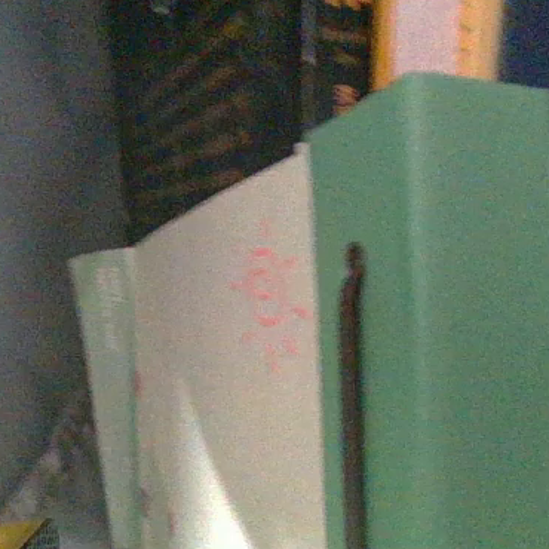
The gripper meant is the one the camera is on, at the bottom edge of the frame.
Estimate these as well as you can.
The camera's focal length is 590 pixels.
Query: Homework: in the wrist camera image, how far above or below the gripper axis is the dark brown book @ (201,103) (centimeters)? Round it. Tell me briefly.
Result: A correction of 6 centimeters up.
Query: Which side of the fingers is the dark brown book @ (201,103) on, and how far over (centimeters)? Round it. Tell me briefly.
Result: Around 1 centimeter to the left.
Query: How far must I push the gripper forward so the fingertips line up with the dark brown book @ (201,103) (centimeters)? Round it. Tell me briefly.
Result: Around 9 centimeters to go.
